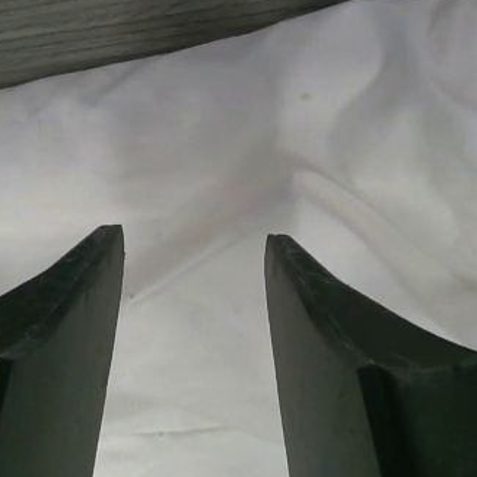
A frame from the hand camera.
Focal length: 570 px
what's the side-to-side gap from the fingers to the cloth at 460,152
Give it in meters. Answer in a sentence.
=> I'd say 0.074m right.
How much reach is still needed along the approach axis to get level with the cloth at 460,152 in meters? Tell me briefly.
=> Around 0.025m forward.
